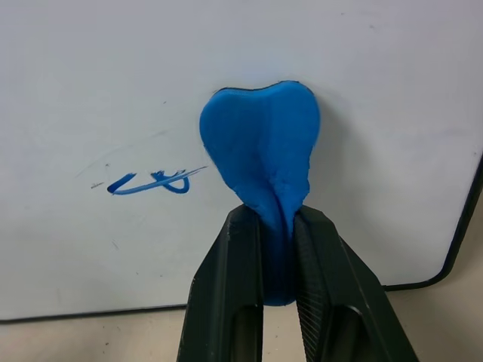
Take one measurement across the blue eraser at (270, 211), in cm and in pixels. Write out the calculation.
Actual size: about 6.3 cm
Opposite edges: (255, 90), (282, 304)
Size in pixels = sqrt((282 - 255)^2 + (304 - 90)^2) = 216 px
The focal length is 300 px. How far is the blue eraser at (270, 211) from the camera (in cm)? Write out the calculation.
Depth = focal length * actual size / size in pixels = 300 * 6.3 / 216 = 8.8 cm
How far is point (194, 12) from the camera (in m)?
0.089
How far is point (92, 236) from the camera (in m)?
0.136
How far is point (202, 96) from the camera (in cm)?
10.2
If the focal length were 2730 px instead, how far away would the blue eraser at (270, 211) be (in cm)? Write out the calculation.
Depth = focal length * actual size / size in pixels = 2730 * 6.3 / 216 = 79.6 cm
